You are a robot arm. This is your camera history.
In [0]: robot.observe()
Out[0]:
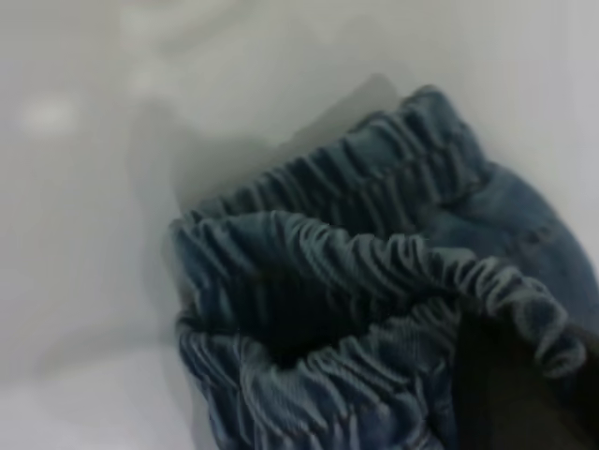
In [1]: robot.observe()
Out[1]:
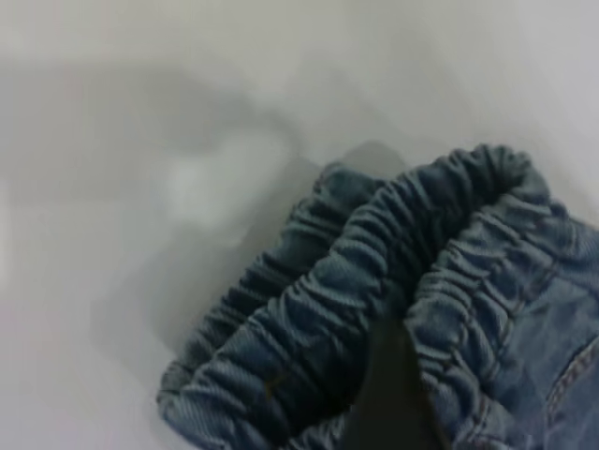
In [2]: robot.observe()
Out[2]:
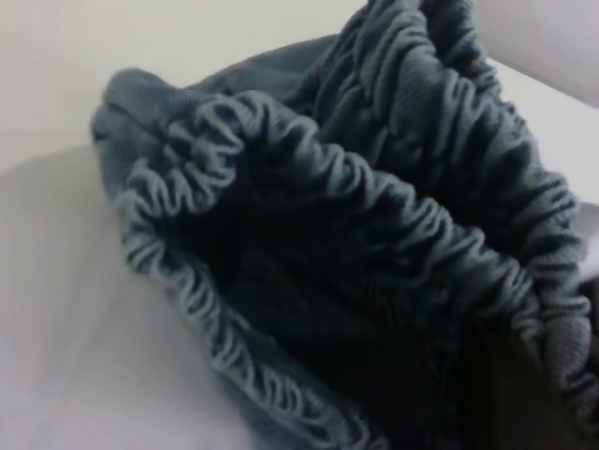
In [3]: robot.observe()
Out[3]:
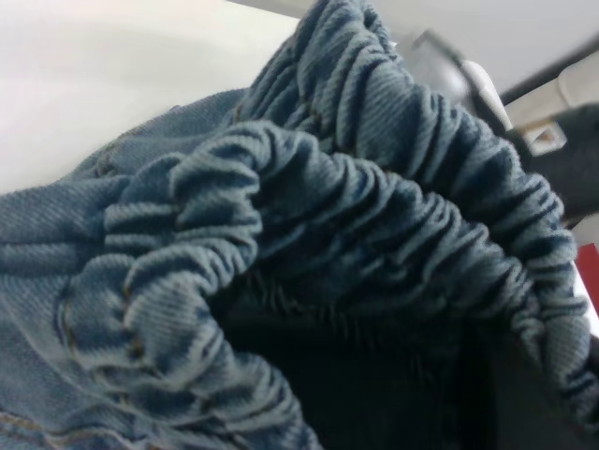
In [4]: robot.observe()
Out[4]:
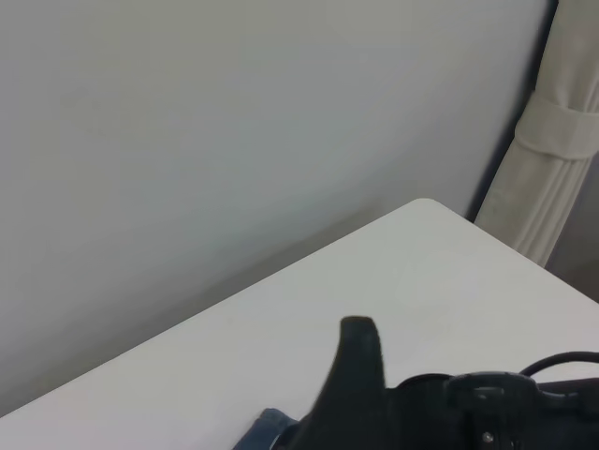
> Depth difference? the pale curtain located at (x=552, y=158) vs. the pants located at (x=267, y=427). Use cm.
about 60.8 centimeters
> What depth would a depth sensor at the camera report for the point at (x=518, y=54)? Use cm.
about 104.1 centimeters
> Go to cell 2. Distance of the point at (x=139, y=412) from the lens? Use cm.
about 30.4 centimeters
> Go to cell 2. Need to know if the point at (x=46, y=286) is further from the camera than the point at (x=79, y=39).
no
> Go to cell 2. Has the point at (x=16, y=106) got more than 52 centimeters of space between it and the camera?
no
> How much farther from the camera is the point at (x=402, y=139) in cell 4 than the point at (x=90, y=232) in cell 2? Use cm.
61.0 centimeters
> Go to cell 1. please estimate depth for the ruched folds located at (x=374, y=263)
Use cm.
about 16.0 centimeters
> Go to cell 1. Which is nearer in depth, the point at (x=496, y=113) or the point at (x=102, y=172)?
the point at (x=102, y=172)
